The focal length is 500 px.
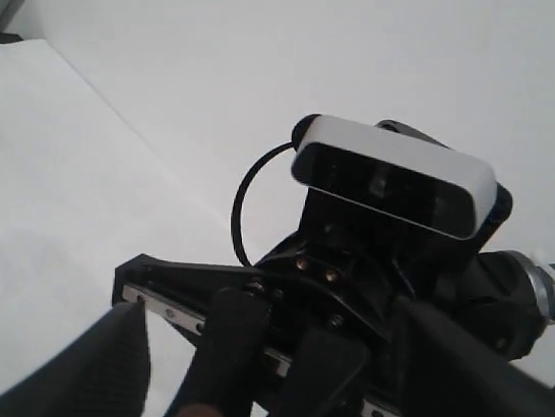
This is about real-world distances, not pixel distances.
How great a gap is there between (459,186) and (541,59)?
57.3 cm

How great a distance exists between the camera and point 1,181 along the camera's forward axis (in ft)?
1.530

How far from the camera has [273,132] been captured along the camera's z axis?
71.5 cm

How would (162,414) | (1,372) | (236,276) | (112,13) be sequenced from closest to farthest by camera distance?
1. (236,276)
2. (1,372)
3. (162,414)
4. (112,13)

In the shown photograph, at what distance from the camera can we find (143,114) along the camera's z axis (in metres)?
0.743

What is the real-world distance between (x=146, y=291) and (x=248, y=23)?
1.819 feet

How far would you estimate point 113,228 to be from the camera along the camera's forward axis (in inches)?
21.41

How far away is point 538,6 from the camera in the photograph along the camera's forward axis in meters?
0.620

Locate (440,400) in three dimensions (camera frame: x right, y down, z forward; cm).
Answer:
(2.9, 3.5, 9.3)

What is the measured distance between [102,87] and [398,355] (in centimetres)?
72.7

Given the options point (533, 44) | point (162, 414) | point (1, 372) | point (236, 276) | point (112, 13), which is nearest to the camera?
point (236, 276)

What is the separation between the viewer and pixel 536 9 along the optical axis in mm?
621

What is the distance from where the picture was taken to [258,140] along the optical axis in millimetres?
722

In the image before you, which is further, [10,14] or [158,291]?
[10,14]

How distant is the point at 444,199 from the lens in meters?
0.168

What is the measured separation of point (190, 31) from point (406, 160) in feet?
1.959

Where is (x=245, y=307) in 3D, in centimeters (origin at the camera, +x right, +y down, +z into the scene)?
(-1.1, 3.5, 17.7)

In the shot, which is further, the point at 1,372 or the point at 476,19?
the point at 476,19

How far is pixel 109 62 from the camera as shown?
0.732m

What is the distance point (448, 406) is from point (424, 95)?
2.065 ft

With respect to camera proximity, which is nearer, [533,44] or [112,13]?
[533,44]

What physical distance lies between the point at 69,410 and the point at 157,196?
60.7 centimetres

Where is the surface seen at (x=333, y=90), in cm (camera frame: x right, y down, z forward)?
(7.7, -16.2, 68.5)
